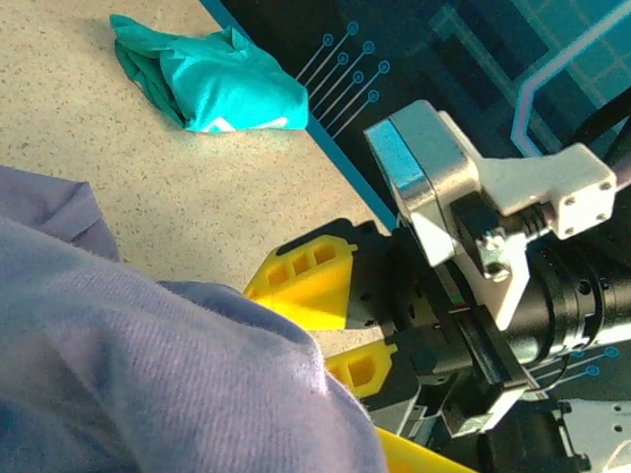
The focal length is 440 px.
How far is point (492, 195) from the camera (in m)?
0.123
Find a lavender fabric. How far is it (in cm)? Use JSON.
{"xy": [137, 391], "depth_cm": 6.5}
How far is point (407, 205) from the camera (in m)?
0.127
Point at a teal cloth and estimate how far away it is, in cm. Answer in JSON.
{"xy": [215, 84], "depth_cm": 47.9}
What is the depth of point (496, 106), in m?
0.586
